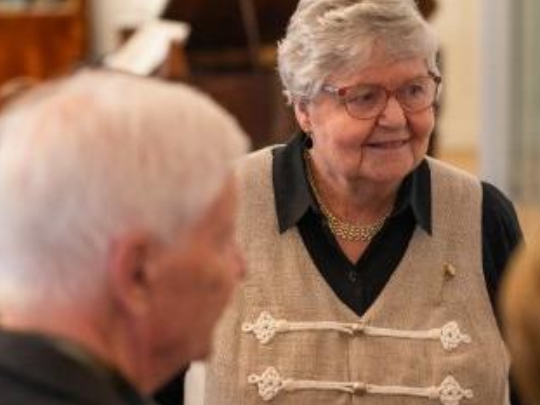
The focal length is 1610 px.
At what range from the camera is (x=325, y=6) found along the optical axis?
8.58 ft

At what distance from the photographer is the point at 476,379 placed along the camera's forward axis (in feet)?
8.17

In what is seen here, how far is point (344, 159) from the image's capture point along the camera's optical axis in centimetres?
262

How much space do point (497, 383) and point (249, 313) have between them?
41 centimetres

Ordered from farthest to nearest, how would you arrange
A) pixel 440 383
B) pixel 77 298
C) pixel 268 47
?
pixel 268 47, pixel 440 383, pixel 77 298

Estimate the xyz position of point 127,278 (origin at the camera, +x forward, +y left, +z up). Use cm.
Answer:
(152, 13, -7)

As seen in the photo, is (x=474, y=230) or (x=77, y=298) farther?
(x=474, y=230)

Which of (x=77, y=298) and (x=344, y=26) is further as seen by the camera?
(x=344, y=26)

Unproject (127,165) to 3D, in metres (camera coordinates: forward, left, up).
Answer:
(1.50, 0.13, 0.03)

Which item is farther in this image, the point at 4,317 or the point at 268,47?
the point at 268,47

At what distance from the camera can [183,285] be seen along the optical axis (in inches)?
61.1

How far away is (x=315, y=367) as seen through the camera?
253 cm

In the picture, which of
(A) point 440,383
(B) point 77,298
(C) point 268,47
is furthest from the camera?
(C) point 268,47

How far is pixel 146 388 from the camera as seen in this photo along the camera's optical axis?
1.60m

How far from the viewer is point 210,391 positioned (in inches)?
101

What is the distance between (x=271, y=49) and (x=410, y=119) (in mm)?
6766

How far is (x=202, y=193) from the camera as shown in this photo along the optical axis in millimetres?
1531

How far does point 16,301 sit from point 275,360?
3.32ft

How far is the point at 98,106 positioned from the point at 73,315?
198 mm

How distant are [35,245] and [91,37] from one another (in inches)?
512

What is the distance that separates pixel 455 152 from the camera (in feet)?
46.3

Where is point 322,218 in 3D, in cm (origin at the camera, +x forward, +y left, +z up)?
(264, -9, -3)

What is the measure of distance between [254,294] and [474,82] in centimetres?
1179
